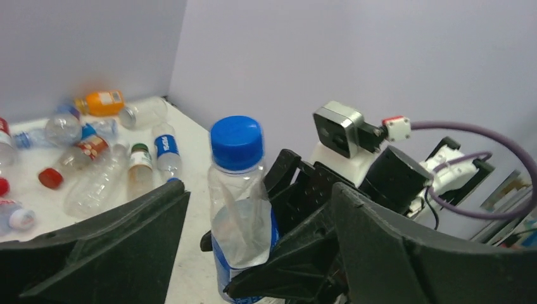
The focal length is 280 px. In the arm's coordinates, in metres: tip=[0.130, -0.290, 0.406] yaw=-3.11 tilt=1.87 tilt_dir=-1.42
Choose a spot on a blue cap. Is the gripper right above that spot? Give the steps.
Blue cap: at (235, 131)
Going straight down, the gripper lands at: (232, 236)
Offset right in the picture ≈ -0.021 m
Offset up in the picture ≈ 0.014 m
Picture right, in the arm's axes = (cos(yaw), sin(yaw)) = (cos(-3.11), sin(-3.11)) = (-1.000, -0.032)
Picture up, in the arm's axes = (-sin(yaw), cos(yaw)) = (0.032, -1.000)
Move = offset right × picture right + offset up × picture up = -0.021 × (-1.000, -0.032) + 0.014 × (0.032, -1.000) = (0.021, -0.013) m
New position = tip + move = (0.130, -0.290) + (0.021, -0.013) = (0.151, -0.303) m
Length of the move = √(0.021² + (-0.013)²) = 0.025 m
Lined up (within 0.02 m)? 0.025 ≥ 0.02, so no
